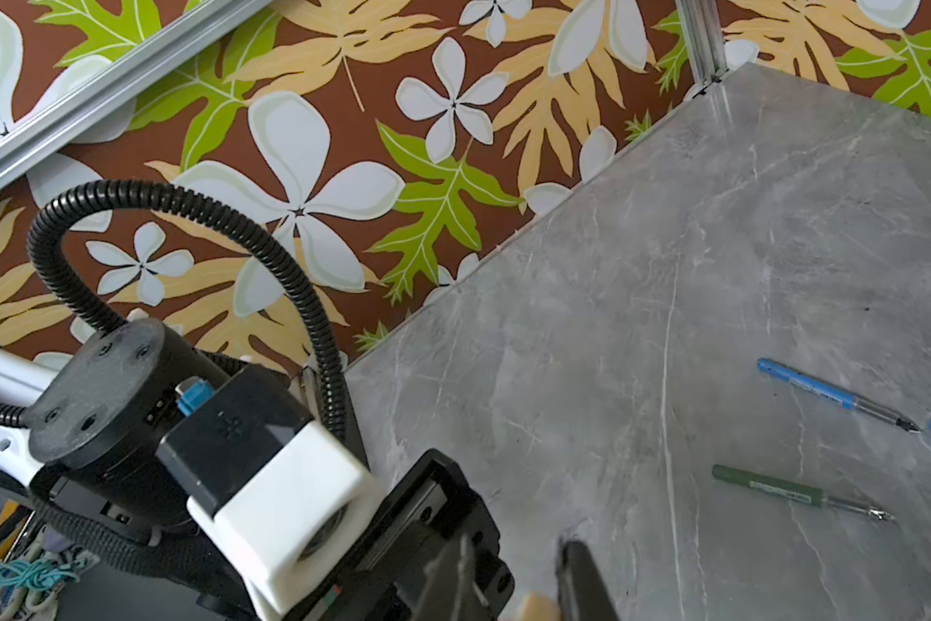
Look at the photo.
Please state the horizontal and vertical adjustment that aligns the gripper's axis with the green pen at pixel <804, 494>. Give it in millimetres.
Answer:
right 221 mm, then down 252 mm
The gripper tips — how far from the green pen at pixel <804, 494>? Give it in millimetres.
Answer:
414 mm
